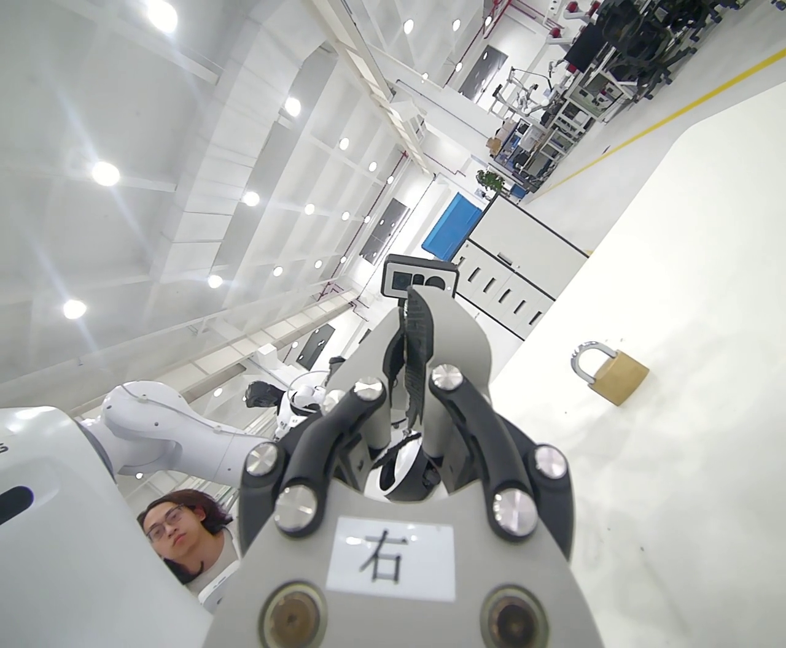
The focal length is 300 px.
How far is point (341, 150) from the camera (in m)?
4.884
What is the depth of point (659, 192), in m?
0.399
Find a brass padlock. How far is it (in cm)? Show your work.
Position in the image: (621, 374)
Endpoints: (593, 390), (618, 351)
Size in the image = √((618 - 593)² + (390 - 351)²) = 46 px
Physical size ≈ 4.1 cm
Depth = focal length × physical size / size in the image = 300 × 4.1 / 46 = 26.7 cm
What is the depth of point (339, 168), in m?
5.145
